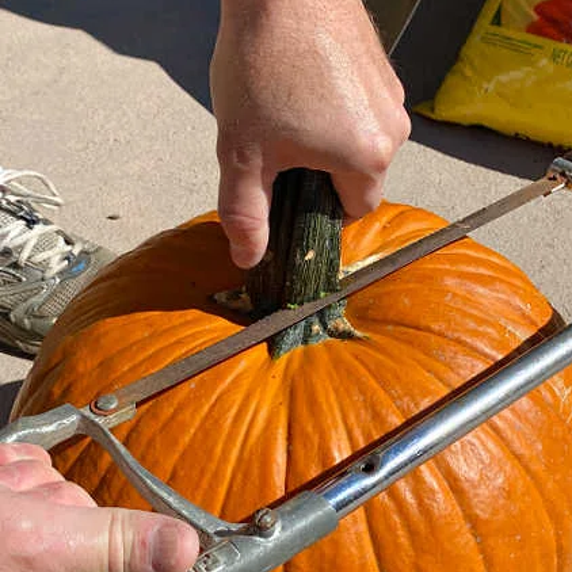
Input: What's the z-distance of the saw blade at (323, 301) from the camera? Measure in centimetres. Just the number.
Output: 91.0
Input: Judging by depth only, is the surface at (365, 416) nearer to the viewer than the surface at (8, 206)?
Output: Yes
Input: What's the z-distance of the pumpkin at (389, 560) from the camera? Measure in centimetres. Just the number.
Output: 86.5
